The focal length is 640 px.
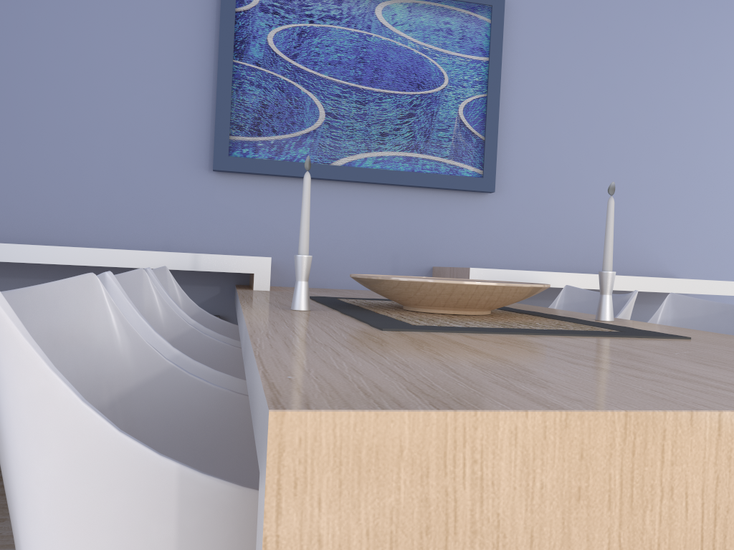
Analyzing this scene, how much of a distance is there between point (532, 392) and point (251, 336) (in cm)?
44

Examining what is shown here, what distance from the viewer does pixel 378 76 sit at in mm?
2773

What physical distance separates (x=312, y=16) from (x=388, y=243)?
1030mm

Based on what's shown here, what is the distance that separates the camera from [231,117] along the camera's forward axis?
265cm

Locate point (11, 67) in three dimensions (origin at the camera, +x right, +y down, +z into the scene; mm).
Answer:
(-1414, -825, 2526)

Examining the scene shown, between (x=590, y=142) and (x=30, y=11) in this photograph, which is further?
(x=590, y=142)

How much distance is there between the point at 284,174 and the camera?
2694 mm

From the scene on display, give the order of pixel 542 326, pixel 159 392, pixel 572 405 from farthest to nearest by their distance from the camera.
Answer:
pixel 542 326 > pixel 159 392 > pixel 572 405

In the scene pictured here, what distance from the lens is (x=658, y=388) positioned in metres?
0.62

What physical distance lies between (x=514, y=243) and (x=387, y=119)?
84 cm

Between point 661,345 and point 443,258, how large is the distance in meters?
1.90

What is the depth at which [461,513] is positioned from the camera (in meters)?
0.48

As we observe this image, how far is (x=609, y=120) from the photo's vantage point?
10.1 ft

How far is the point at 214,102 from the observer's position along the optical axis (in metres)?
2.70

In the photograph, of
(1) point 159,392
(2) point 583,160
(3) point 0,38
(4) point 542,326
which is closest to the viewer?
(1) point 159,392

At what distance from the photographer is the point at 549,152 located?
3027mm

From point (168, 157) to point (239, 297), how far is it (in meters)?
1.13

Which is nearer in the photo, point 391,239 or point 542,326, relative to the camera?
point 542,326

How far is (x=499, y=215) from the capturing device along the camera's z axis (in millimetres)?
2982

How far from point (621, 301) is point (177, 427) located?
5.44ft

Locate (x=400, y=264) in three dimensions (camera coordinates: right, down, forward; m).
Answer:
(0.15, -0.05, 2.88)

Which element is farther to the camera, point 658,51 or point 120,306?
point 658,51

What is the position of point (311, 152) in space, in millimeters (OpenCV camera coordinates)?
(-238, -526, 2718)
